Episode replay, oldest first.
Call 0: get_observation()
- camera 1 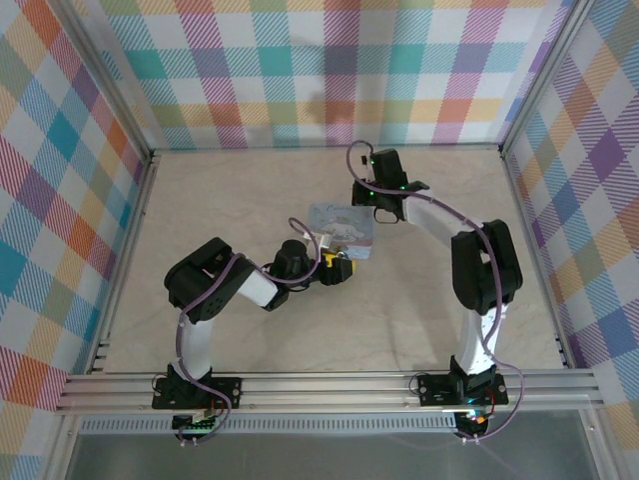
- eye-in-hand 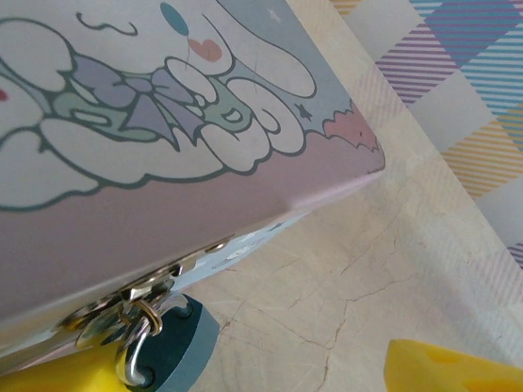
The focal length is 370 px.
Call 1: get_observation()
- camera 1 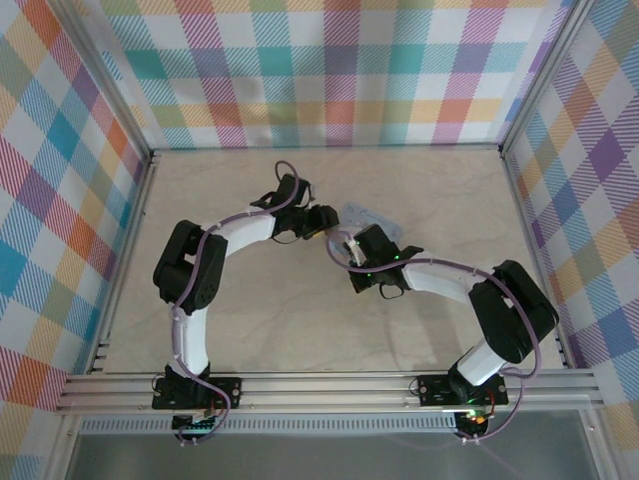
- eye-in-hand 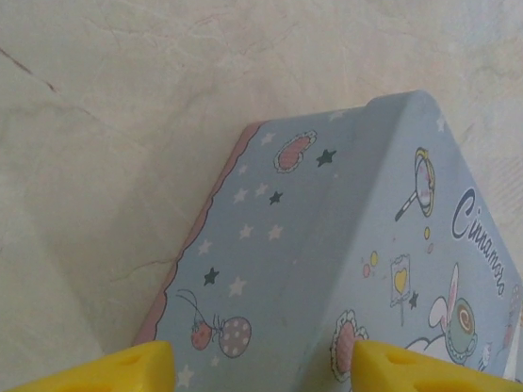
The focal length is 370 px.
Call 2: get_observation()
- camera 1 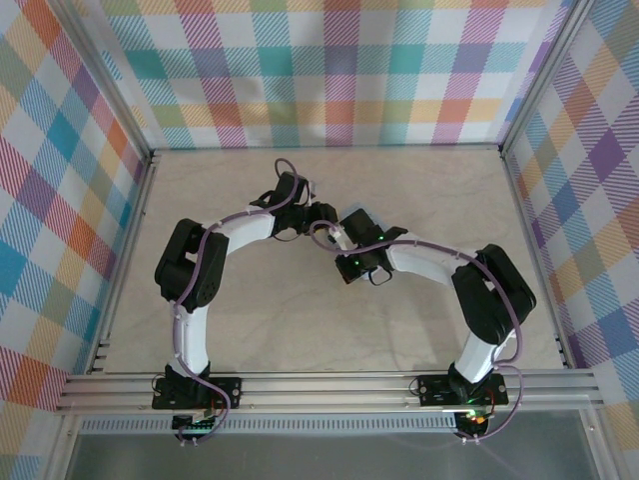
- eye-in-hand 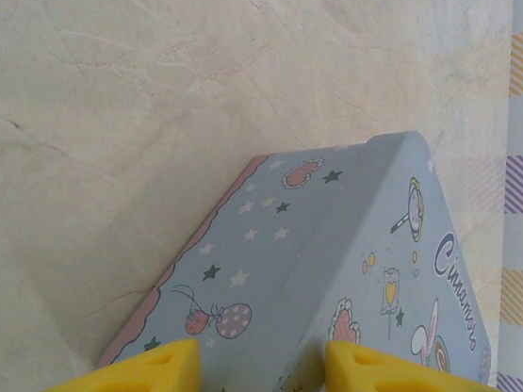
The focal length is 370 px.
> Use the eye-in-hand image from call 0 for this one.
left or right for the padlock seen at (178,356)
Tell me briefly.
Easy: left.
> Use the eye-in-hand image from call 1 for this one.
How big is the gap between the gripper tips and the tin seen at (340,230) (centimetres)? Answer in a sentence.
It's 3.9 cm.
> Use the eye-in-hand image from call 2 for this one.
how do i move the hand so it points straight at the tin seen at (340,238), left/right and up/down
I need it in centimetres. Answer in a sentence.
Move 2.2 cm right and 2.2 cm up.
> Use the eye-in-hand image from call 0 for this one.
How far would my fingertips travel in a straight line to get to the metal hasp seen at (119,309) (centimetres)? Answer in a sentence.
That's about 4.0 cm.
